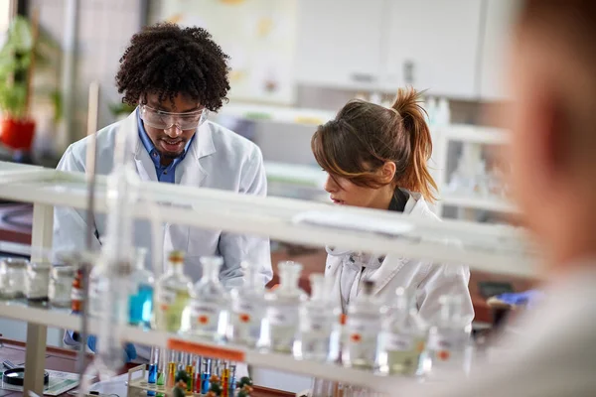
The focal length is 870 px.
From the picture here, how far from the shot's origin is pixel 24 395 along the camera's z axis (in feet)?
7.18

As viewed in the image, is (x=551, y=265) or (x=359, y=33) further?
(x=359, y=33)

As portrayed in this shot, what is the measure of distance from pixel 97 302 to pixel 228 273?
96 cm

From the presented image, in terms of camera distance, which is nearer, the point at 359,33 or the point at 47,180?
the point at 47,180

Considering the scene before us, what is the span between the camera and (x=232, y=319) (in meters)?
1.78

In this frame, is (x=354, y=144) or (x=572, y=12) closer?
(x=572, y=12)

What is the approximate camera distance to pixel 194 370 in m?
2.19

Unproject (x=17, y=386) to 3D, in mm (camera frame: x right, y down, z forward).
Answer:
(-765, 513, 2375)

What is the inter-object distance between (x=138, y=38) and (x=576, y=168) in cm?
225

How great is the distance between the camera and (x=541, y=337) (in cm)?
77

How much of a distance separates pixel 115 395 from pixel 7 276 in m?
0.52

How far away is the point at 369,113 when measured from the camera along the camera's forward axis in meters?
2.51

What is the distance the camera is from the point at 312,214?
1.81m

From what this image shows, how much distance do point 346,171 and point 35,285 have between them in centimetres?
93

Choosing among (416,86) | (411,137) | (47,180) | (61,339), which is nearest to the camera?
(47,180)

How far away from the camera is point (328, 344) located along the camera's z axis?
1739 mm

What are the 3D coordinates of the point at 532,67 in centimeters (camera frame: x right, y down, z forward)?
(21, -12, 78)

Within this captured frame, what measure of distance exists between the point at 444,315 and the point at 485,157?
151 inches

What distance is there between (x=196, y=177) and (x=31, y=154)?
157 inches

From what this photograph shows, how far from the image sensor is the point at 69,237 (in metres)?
2.75

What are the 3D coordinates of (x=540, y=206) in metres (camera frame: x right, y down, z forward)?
(0.23, 0.01, 0.81)

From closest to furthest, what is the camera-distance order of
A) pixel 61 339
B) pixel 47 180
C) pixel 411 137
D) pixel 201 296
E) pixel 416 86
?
pixel 201 296 → pixel 47 180 → pixel 411 137 → pixel 61 339 → pixel 416 86

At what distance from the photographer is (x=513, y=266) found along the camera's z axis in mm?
1544
